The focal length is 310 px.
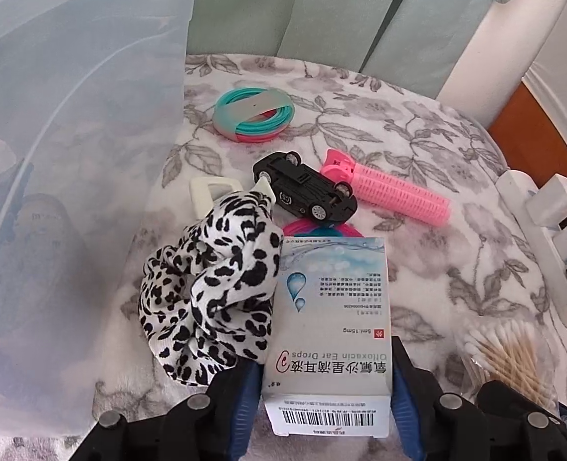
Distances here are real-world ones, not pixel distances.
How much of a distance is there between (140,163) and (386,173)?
19.6 centimetres

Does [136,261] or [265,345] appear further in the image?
[136,261]

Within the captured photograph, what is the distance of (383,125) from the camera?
30.7 cm

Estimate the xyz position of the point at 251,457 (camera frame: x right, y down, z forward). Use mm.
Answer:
(-19, 105, 115)

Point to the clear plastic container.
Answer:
(53, 132)

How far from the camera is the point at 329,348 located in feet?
0.324

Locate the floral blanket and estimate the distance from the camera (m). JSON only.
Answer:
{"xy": [447, 162], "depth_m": 0.289}

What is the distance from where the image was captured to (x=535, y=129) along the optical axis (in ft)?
0.900

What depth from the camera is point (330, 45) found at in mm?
328

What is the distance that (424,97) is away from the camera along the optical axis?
384 millimetres

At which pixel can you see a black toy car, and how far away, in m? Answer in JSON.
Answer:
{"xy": [305, 192], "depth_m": 0.194}

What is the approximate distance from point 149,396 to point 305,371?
8.9 centimetres

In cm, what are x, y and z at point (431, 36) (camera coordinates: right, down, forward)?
(17.7, -25.7, 30.2)

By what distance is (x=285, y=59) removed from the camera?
344 millimetres

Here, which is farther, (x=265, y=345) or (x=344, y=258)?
(x=344, y=258)

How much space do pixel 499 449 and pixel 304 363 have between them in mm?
69

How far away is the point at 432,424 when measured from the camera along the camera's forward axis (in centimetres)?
6.1

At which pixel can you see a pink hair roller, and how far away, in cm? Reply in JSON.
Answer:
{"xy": [390, 190], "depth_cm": 21.3}

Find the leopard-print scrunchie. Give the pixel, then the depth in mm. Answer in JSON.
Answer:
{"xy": [213, 292], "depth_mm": 93}

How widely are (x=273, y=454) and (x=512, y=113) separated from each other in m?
0.471

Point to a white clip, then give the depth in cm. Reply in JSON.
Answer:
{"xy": [204, 194], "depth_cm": 17.6}

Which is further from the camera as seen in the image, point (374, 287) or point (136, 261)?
point (136, 261)

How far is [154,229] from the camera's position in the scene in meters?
0.190
